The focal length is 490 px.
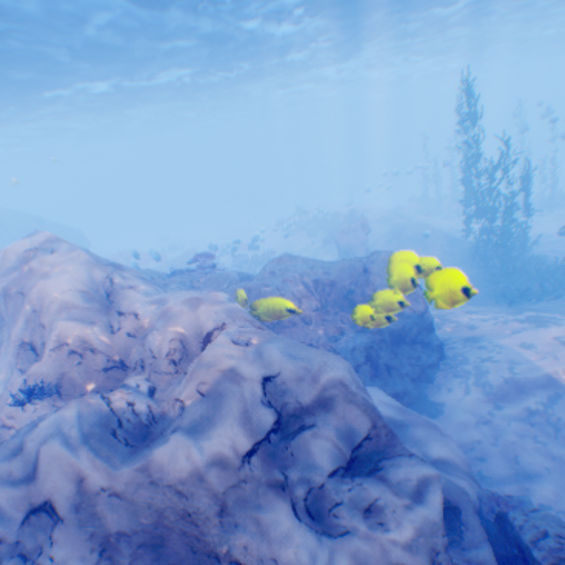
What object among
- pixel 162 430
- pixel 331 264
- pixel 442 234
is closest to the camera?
pixel 162 430

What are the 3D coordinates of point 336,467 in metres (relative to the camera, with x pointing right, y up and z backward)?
(0.71, -2.48, -6.32)

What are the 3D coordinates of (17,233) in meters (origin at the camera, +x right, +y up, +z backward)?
(-21.48, 3.77, -39.63)

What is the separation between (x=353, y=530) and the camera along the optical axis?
222 inches

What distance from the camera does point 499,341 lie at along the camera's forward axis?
13.6m

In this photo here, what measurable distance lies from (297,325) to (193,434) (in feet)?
22.6

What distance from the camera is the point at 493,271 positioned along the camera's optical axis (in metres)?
22.1

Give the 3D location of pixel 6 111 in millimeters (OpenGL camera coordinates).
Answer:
(-19496, 11752, -35714)

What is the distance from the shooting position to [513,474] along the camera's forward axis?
10.0 meters

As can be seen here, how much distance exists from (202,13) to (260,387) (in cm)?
2072

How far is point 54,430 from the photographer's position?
618 centimetres

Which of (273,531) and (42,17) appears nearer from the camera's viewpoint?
(273,531)

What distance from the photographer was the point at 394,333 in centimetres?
1275

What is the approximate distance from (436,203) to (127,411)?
1525 inches

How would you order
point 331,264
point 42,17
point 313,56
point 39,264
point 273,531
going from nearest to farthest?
point 273,531 → point 39,264 → point 331,264 → point 42,17 → point 313,56

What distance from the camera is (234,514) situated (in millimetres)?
5568

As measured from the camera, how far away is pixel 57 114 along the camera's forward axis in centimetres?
4091

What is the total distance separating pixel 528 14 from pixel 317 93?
25.6 m

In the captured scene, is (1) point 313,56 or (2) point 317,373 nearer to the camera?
(2) point 317,373

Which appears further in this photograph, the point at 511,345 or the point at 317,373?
the point at 511,345

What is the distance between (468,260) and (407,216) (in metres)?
11.5

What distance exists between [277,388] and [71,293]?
17.1ft

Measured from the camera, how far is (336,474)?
6286 mm
